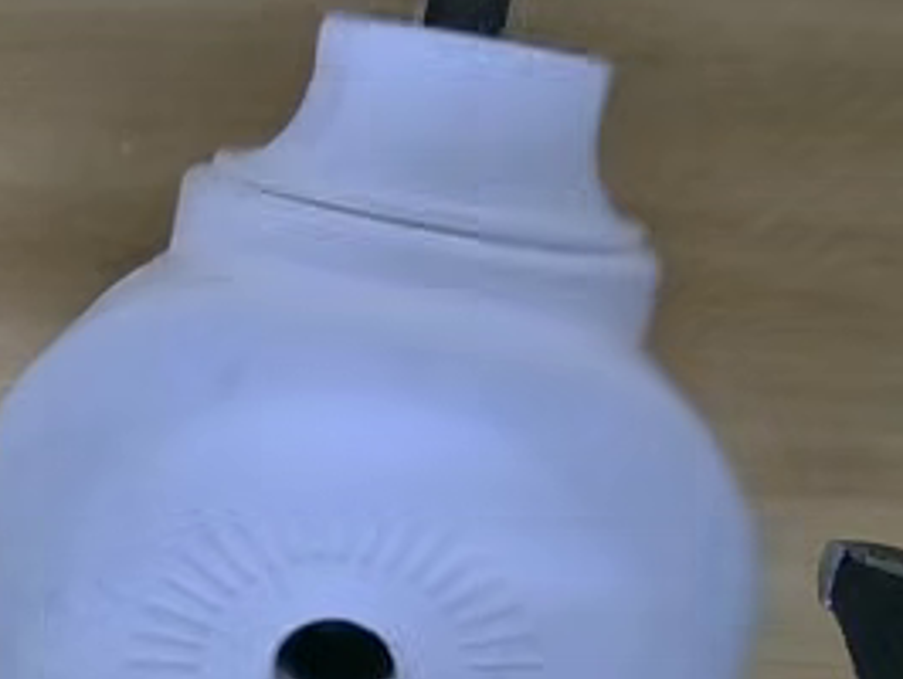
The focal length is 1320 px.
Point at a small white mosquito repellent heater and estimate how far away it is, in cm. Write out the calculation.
Position in the image: (364, 578)
Opposite edges: (51, 347), (729, 468)
Size in pixels = √((729 - 51)² + (468 - 347)²) = 689 px
True size ≈ 4.9 cm
Depth = focal length × true size / size in pixels = 1320 × 4.9 / 689 = 9.4 cm
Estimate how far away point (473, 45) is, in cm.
9.0
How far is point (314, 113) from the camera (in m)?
0.095
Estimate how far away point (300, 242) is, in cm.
9.2
